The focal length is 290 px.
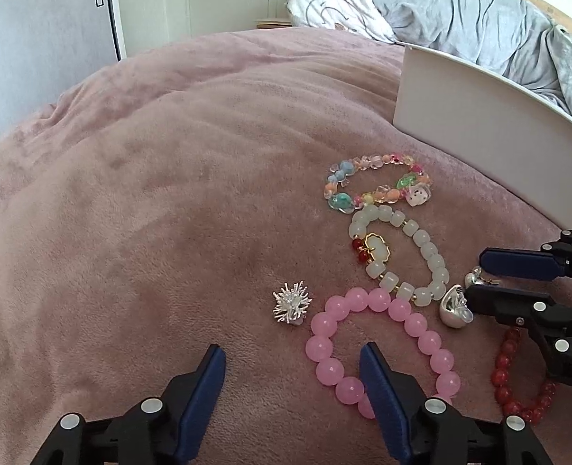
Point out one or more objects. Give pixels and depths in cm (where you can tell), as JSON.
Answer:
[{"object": "pink plush blanket", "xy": [121, 235], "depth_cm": 14.4}, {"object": "multicolour charm bracelet", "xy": [363, 163]}, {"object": "pink bead bracelet", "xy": [325, 330]}, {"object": "pale jade bracelet", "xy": [434, 254]}, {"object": "red bead bracelet", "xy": [505, 367]}, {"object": "grey duvet", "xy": [476, 12]}]

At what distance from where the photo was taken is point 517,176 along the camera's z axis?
209 millimetres

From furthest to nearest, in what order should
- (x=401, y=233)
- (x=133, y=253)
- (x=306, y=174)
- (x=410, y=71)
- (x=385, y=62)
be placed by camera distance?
(x=385, y=62) > (x=410, y=71) > (x=306, y=174) > (x=401, y=233) > (x=133, y=253)

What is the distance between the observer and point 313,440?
0.288 ft

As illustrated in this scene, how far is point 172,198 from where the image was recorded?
0.542 ft

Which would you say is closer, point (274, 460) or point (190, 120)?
point (274, 460)

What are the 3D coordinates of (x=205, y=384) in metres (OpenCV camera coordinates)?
(-0.027, 0.050, 0.084)

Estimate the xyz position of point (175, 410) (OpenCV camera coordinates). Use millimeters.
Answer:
(-33, 51, 69)

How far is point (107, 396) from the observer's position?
0.090 m

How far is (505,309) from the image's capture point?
11.3 cm

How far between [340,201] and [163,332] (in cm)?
12.4

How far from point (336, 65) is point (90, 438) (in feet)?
1.656

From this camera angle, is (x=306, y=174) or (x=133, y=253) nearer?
(x=133, y=253)

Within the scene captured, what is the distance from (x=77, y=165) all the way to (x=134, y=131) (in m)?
0.059

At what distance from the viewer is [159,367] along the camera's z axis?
0.102 meters

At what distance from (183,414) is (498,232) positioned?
0.726ft

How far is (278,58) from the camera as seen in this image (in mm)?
408

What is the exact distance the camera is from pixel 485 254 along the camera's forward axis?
0.504 ft
